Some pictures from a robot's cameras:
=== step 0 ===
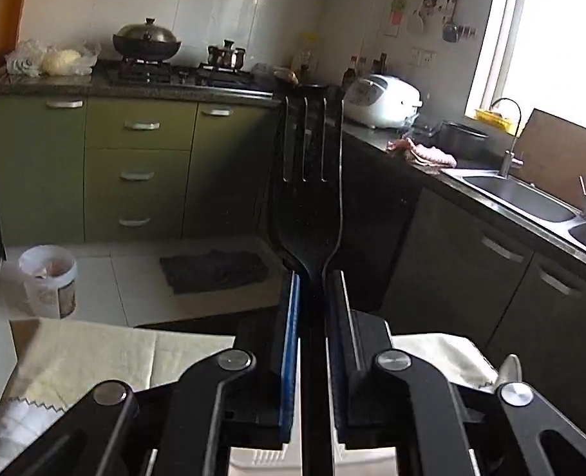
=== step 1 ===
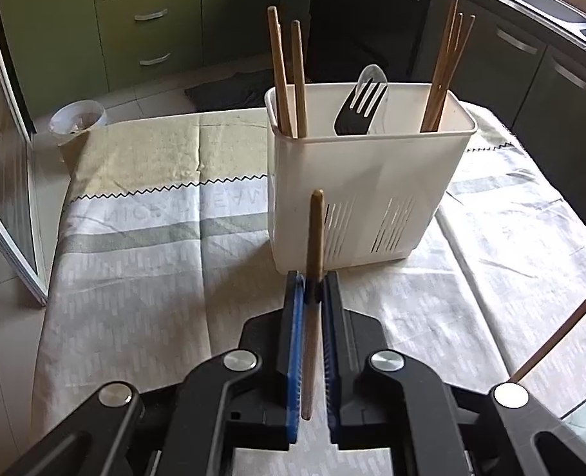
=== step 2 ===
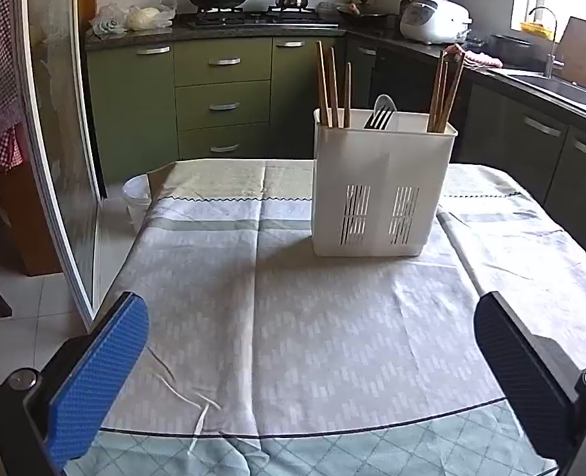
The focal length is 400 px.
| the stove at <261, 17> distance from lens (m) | 1.82 |
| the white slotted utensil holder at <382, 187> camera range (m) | 0.40 |
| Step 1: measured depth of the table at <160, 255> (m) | 0.36 |
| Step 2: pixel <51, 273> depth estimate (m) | 1.40 |
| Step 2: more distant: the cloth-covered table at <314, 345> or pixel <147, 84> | pixel <147, 84> |
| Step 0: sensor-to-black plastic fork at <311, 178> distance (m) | 0.14 |
